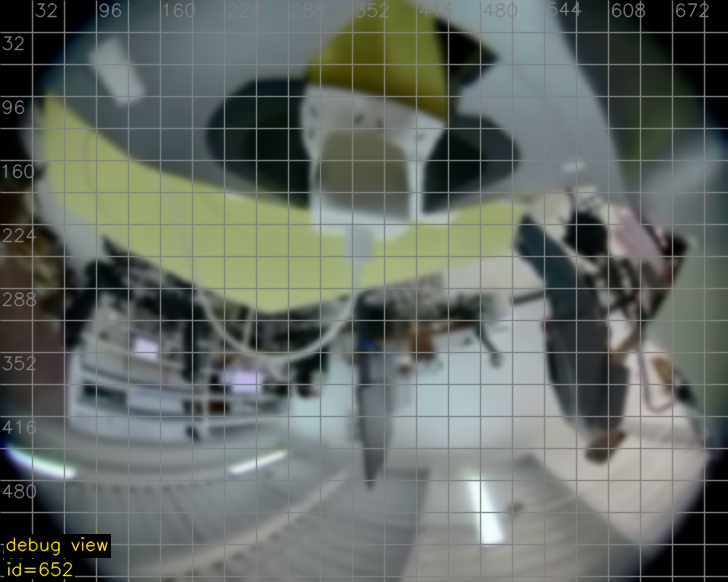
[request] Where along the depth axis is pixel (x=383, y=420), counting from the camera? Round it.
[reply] Approx. 1.4 metres.
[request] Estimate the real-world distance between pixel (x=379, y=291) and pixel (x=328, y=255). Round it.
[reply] Approx. 1.8 metres.
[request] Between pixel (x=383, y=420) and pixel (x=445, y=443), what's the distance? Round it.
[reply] Approx. 1.7 metres.
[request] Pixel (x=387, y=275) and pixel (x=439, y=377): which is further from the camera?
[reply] Pixel (x=439, y=377).
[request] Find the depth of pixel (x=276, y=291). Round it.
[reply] Approx. 0.3 metres.
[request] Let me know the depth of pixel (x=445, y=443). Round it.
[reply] Approx. 2.0 metres.
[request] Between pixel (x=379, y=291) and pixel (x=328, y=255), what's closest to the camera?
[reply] Pixel (x=328, y=255).
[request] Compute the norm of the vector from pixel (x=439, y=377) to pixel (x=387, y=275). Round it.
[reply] Approx. 2.8 metres.
